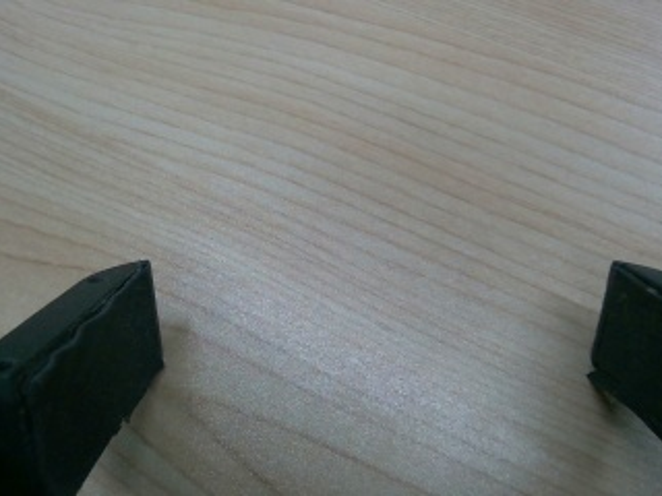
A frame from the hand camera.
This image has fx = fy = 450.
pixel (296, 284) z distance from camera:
10.3 cm
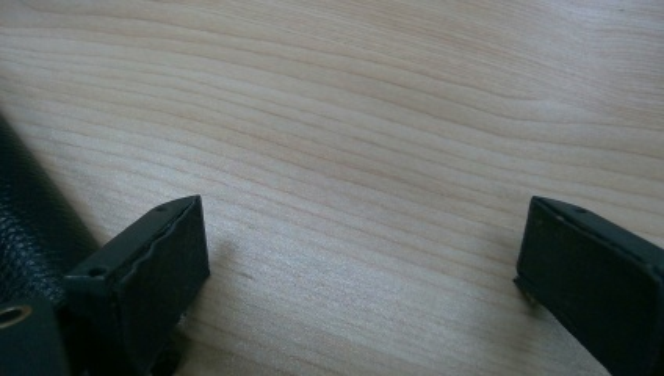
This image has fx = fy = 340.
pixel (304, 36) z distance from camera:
14.1 cm
